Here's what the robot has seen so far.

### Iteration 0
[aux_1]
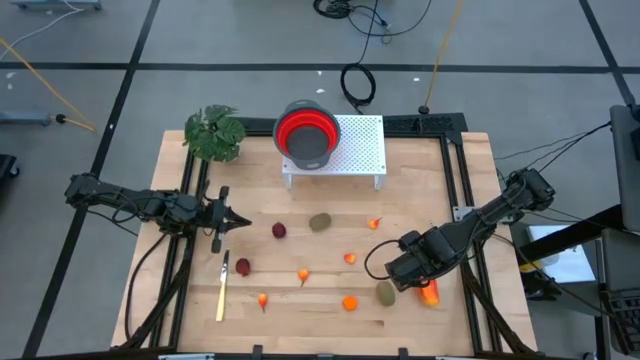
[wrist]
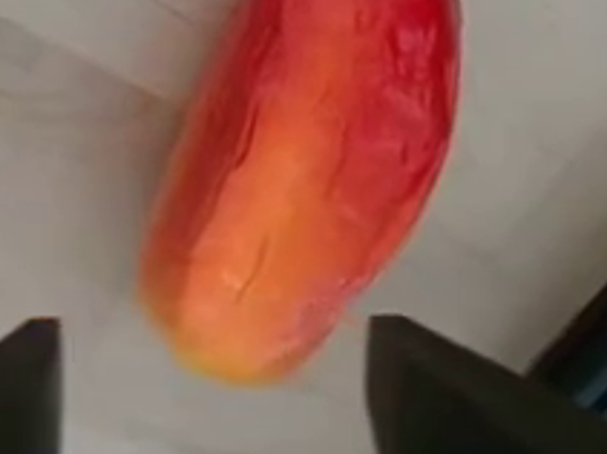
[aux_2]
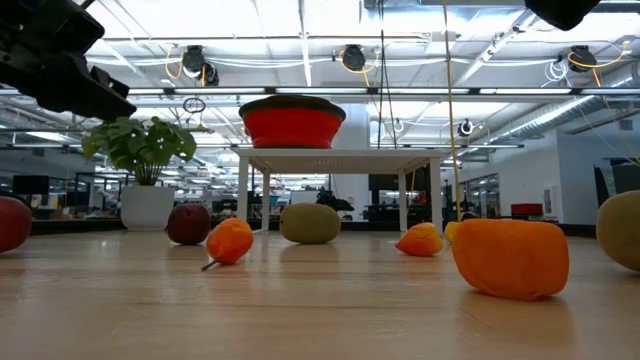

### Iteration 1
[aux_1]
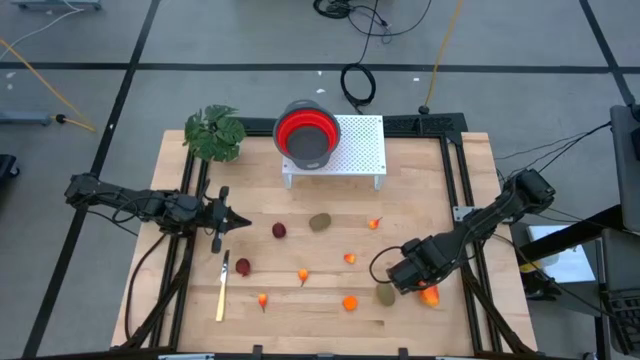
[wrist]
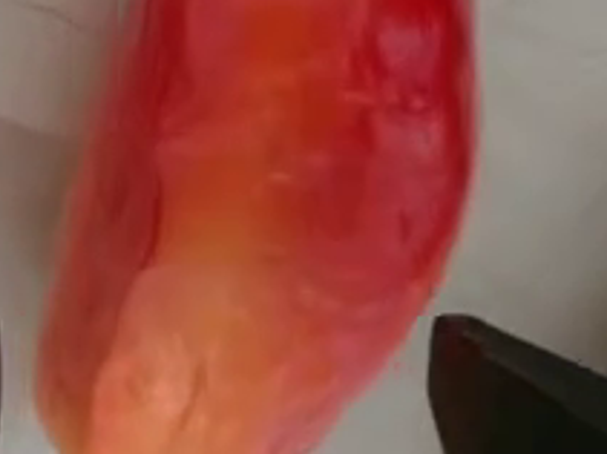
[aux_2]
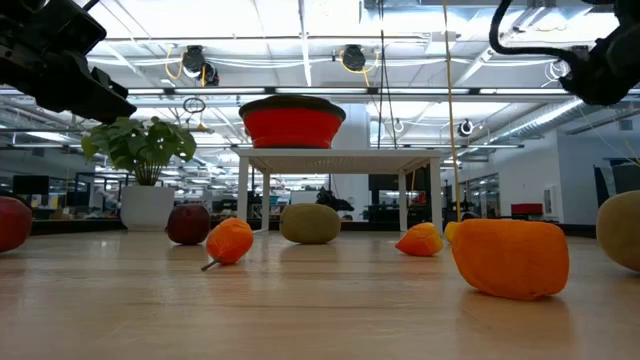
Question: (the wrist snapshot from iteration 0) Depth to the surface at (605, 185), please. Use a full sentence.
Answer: The surface at (605, 185) appears at a camera distance of 28.2 cm.

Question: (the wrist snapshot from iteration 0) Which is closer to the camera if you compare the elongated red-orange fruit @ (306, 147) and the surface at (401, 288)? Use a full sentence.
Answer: Looking at the elongated red-orange fruit @ (306, 147) and the surface at (401, 288), the camera sits closer to the elongated red-orange fruit @ (306, 147).

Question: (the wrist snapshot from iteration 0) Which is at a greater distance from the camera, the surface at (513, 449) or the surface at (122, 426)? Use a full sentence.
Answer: In terms of distance to the camera, between the surface at (513, 449) and the surface at (122, 426) the larger belongs to the surface at (122, 426).

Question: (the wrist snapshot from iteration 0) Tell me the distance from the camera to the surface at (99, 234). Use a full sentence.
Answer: The camera is separated from the surface at (99, 234) by 25.3 cm.

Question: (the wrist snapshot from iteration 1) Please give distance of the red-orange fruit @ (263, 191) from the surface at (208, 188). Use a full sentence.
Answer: The red-orange fruit @ (263, 191) and the surface at (208, 188) sit about 0.7 cm from each other.

